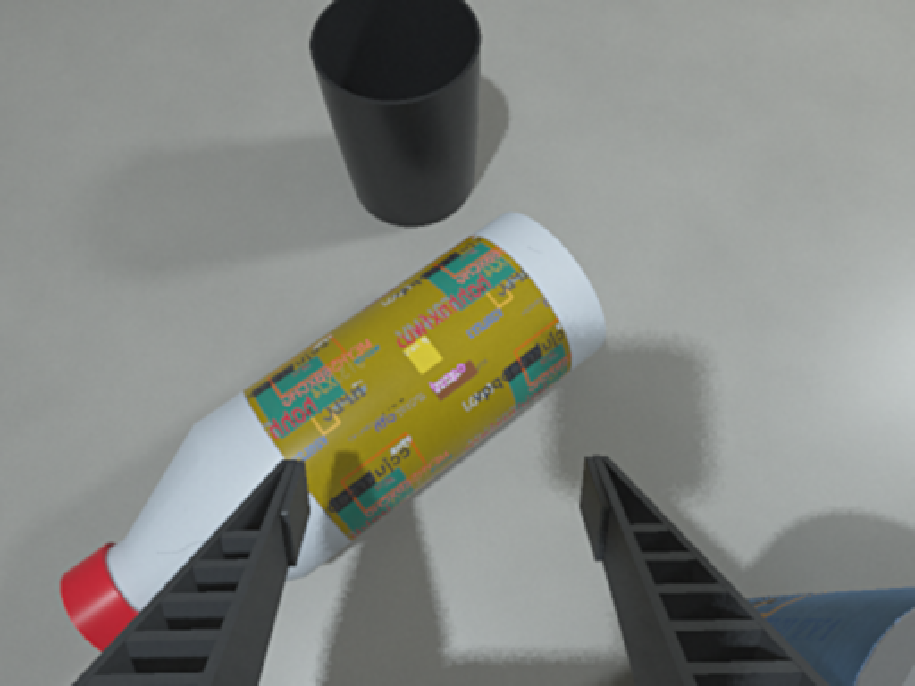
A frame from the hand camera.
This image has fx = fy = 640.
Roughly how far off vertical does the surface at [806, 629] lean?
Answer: About 0 deg.
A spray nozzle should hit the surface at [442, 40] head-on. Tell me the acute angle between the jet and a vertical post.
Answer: About 89 deg.
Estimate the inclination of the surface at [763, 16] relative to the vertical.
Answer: About 90 deg.
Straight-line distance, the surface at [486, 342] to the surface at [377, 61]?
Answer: About 5.3 in.
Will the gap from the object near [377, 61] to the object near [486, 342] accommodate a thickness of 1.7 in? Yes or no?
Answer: No.
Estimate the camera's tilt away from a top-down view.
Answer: About 23 deg.
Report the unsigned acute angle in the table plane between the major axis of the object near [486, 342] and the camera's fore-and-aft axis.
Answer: About 55 deg.
